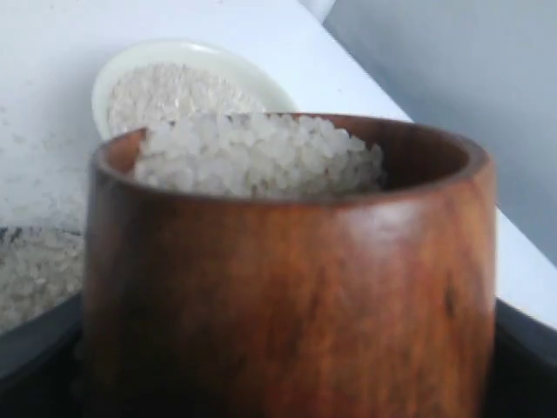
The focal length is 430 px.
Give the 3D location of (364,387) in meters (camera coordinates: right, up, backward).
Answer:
(0.012, -0.027, -0.059)

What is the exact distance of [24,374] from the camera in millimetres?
66

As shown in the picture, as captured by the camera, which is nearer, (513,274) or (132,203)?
(132,203)

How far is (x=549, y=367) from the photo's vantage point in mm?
67

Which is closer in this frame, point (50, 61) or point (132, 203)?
point (132, 203)

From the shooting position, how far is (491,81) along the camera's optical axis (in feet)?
1.384

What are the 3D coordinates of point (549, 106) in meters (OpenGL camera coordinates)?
(0.247, 0.077, -0.393)

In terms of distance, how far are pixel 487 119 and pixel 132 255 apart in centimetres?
44.8

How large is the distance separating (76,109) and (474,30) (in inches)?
14.27

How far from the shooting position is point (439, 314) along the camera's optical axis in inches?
2.46

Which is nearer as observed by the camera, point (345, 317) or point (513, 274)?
point (345, 317)

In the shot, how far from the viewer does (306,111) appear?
0.375 metres

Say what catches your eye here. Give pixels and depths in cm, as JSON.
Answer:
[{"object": "rice-filled bowl", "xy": [192, 73], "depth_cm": 28.0}, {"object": "cup", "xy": [287, 288], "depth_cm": 5.6}]

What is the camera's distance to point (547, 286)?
0.372 metres

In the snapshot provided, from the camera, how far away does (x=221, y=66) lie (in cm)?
29.1

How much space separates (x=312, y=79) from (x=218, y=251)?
0.370 metres

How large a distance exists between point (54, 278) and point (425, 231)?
0.184m

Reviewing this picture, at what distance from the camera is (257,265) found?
0.055 meters
